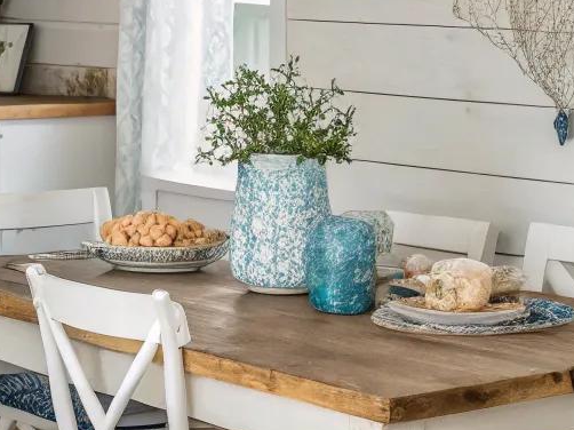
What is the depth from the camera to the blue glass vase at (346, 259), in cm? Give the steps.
Opposite edges: (341, 215), (341, 316)
Physical size across the line of sight ≈ 16.6 cm
Size in pixels = 316 − 215 = 101 px
Focal length ≈ 1770 px
Depth = focal length × physical size / size in pixels = 1770 × 16.6 / 101 = 290.9 cm
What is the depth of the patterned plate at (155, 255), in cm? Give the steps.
Opposite edges: (83, 253), (228, 247)
Physical size across the line of sight ≈ 26.3 cm
Size in pixels = √((228 − 83)² + (253 − 247)²) = 145 px
Depth = focal length × physical size / size in pixels = 1770 × 26.3 / 145 = 321.0 cm
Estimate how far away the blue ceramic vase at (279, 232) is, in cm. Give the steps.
Opposite edges: (279, 155), (279, 294)
Physical size across the line of sight ≈ 23.9 cm
Size in pixels = 294 − 155 = 139 px
Depth = focal length × physical size / size in pixels = 1770 × 23.9 / 139 = 304.3 cm
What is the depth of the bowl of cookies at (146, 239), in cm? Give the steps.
Opposite edges: (82, 246), (228, 246)
Physical size across the line of sight ≈ 26.8 cm
Size in pixels = 228 − 82 = 146 px
Depth = focal length × physical size / size in pixels = 1770 × 26.8 / 146 = 324.9 cm
